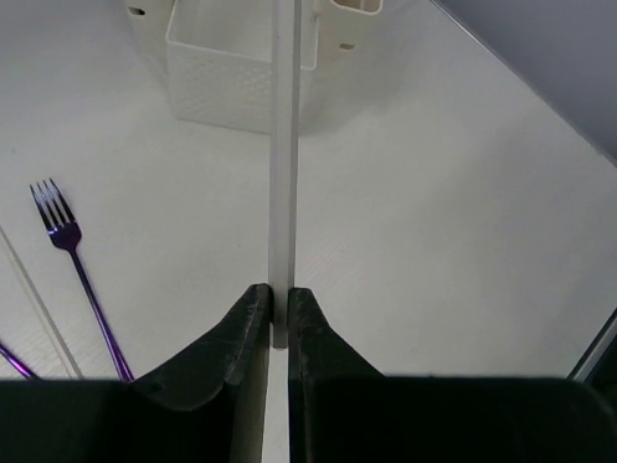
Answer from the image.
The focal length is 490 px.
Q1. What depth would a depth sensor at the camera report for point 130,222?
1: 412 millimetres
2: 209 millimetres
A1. 1

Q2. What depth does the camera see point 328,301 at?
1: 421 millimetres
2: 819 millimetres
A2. 1

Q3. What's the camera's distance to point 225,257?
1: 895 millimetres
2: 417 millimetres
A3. 2

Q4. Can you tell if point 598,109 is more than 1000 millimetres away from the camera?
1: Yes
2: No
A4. 2

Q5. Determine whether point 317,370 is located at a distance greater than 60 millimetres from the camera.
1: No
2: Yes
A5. 2

